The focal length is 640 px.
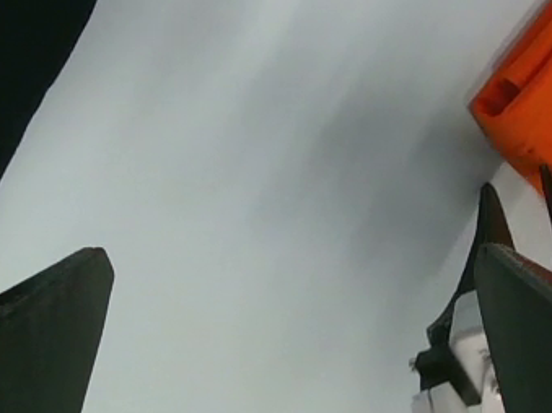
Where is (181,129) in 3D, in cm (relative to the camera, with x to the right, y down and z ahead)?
(-3.6, -3.0, 24.6)

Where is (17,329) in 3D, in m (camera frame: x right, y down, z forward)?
(-0.041, 0.019, 0.102)

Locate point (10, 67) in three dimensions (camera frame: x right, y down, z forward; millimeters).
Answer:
(-81, -42, 194)

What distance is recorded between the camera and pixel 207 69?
0.238 m

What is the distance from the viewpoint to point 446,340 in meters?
0.227

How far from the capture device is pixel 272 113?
0.862ft

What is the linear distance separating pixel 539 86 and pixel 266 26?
150 mm

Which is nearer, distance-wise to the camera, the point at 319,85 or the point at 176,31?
the point at 176,31

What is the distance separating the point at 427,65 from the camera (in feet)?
0.960

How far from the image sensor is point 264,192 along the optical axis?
0.921 feet

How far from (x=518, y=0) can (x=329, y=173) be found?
127 millimetres

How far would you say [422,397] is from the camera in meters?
0.219

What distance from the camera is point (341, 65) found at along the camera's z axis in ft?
0.881

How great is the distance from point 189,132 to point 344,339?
0.168 metres

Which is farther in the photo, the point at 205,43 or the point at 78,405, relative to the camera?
the point at 205,43

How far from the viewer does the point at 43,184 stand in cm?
22.9

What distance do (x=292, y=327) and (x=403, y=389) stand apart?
4.95 inches

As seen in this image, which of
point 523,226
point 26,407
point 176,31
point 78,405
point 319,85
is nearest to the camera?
point 26,407

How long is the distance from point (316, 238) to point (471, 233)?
0.114 metres

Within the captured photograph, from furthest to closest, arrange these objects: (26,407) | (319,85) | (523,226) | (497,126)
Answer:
1. (523,226)
2. (497,126)
3. (319,85)
4. (26,407)

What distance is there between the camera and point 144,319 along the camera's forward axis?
282 mm

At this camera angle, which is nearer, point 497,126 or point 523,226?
point 497,126

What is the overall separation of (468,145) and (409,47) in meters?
0.077
